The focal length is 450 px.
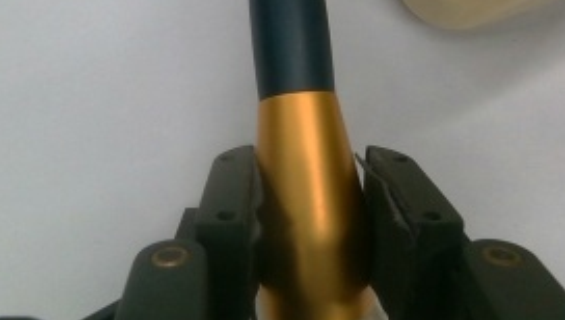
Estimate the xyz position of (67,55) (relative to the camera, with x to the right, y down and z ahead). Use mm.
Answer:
(-66, -32, 136)

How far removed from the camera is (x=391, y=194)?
7.9 centimetres

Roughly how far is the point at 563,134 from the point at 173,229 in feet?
0.438

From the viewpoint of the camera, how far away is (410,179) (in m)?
0.081

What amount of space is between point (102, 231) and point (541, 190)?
143 mm

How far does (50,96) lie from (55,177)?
25 mm

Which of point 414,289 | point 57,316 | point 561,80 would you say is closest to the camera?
point 414,289

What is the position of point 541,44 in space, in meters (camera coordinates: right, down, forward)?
(0.088, -0.039, 0.155)

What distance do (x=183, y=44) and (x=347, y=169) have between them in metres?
0.080

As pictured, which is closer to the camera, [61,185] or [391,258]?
[391,258]

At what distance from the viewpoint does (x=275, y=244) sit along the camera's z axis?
0.081m

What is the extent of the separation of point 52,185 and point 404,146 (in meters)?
0.110

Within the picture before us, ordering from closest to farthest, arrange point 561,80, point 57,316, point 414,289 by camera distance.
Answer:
point 414,289, point 57,316, point 561,80

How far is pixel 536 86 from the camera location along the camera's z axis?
0.505 feet

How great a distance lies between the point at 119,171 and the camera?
13.7 cm

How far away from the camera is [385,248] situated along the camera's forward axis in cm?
7.9

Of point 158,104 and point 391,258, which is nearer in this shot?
point 391,258

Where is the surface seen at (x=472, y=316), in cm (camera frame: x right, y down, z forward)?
(2.7, 2.2, 6.4)

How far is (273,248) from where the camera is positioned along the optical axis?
0.267 ft

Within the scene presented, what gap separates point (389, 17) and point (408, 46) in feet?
0.037

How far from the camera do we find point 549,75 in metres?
0.155

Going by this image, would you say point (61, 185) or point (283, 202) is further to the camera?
point (61, 185)

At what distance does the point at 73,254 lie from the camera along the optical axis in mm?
134
